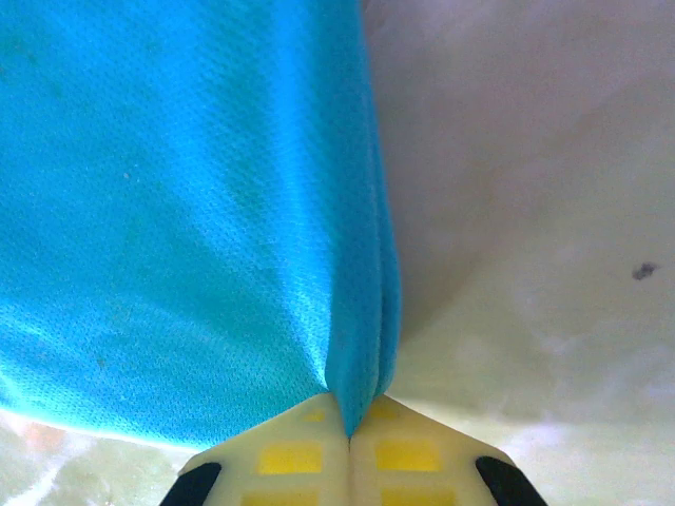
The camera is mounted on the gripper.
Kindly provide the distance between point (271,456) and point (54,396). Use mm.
Around 109 mm.

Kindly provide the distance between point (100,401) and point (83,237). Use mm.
Around 59 mm.

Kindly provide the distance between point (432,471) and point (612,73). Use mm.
Around 65 mm.

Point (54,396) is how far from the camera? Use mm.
Around 136 mm.

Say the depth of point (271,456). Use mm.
Around 68 mm.

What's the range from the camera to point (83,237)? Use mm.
Around 105 mm.

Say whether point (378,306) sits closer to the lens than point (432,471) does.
No.

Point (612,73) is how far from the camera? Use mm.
Around 60 mm.

